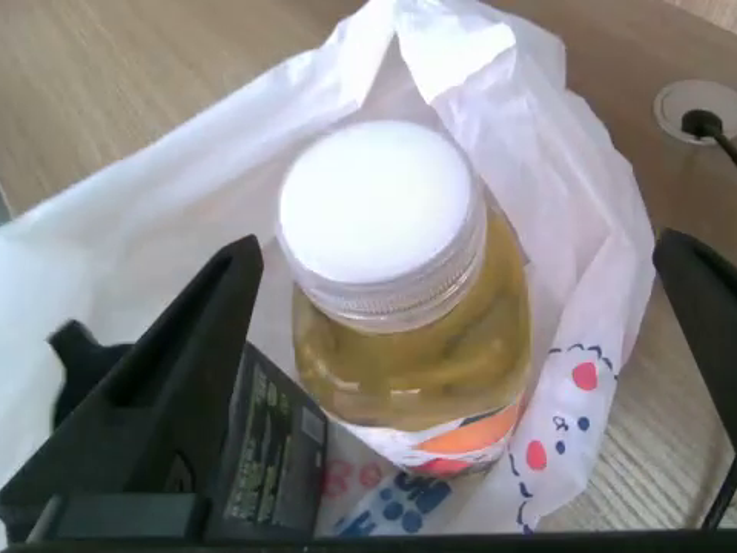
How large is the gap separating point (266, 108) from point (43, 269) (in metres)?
0.137

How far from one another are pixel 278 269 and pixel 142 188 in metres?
0.081

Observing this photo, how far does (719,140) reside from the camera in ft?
0.913

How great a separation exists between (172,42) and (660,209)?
39.8 centimetres

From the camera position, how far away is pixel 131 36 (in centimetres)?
44.8

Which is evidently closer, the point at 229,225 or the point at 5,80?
the point at 229,225

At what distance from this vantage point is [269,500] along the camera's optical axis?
0.610 ft

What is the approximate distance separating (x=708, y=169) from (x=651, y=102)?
0.214ft

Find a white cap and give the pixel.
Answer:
(380, 200)

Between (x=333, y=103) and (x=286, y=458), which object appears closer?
(x=286, y=458)

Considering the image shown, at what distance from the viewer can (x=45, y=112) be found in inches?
15.88

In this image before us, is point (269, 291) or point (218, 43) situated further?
point (218, 43)

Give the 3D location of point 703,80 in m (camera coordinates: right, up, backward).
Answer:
(0.224, 0.131, -0.312)

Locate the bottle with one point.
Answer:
(403, 331)

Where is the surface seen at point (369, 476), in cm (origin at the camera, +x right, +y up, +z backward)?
(0.1, -9.2, -23.0)

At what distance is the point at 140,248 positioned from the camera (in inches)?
10.91

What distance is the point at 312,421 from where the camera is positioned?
0.222 meters

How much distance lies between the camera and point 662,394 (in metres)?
0.212

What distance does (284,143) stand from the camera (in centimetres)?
29.3
